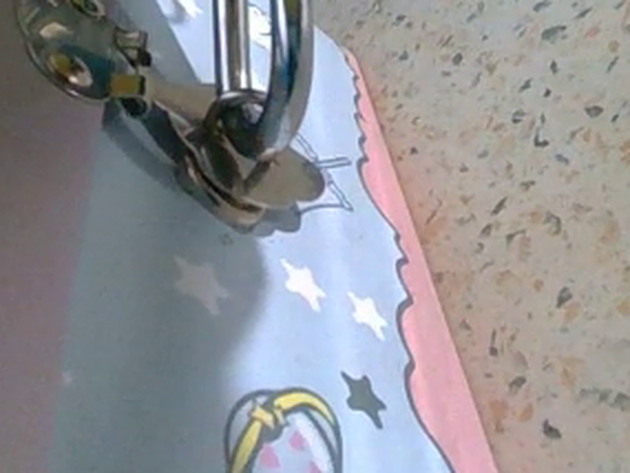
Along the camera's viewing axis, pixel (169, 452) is 62mm out.
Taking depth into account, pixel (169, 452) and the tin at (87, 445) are 7mm apart.
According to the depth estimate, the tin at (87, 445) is 56mm from the camera.
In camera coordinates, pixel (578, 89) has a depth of 126mm.
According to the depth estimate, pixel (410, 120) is 155mm from the camera.
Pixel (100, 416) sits 59mm from the camera.
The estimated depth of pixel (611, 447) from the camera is 95mm.
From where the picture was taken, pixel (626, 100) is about 118mm away.
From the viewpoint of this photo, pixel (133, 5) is 98mm away.
